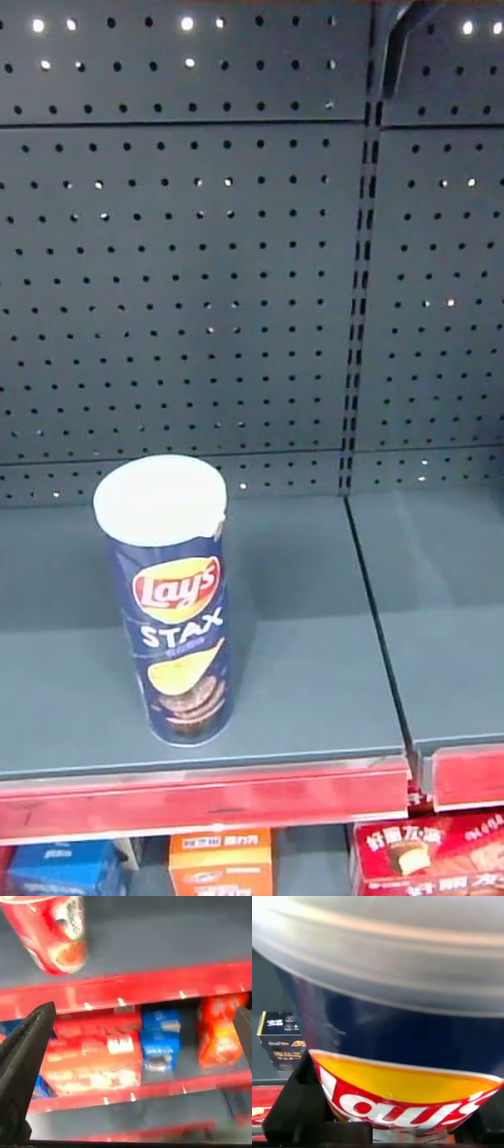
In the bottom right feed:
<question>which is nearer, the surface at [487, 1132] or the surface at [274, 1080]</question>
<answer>the surface at [487, 1132]</answer>
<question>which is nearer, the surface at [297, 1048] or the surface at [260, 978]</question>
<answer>the surface at [297, 1048]</answer>
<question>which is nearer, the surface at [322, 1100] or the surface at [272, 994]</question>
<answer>the surface at [322, 1100]</answer>
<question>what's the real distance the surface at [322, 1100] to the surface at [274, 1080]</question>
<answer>approximately 28.8 cm</answer>
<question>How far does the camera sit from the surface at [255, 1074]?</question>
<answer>approximately 33.0 cm</answer>
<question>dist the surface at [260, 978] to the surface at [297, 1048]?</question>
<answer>approximately 22.6 cm</answer>
